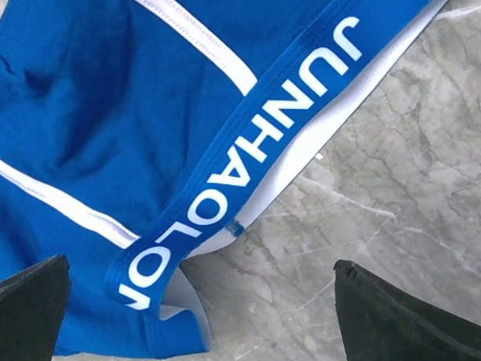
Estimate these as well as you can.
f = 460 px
Let me know the depth of the underwear at (178, 76). Report lengths in cm.
About 20.6 centimeters.
Right or left: which way to slide the gripper toward the underwear at (178, 76)?
Left.
